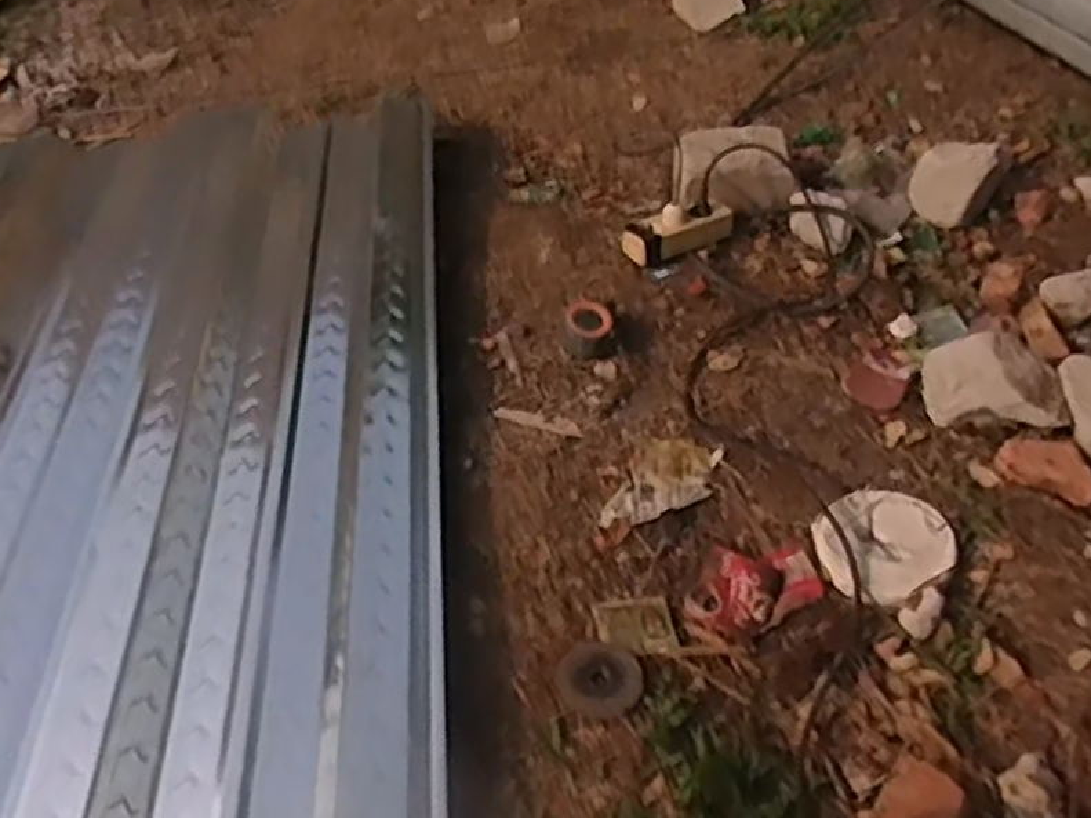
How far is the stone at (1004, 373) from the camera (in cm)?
110.3
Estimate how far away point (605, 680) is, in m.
0.90
